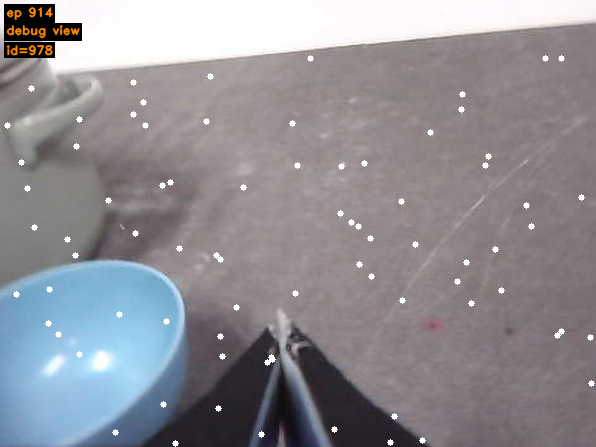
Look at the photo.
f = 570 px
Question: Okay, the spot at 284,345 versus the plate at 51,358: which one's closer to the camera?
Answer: The spot at 284,345

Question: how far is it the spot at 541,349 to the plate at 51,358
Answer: 0.245 m

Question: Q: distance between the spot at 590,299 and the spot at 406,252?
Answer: 0.104 m

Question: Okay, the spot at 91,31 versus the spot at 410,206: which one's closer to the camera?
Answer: The spot at 410,206

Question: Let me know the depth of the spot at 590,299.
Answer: 0.307 m

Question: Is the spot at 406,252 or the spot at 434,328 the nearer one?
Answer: The spot at 434,328

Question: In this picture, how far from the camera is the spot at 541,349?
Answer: 0.282 m

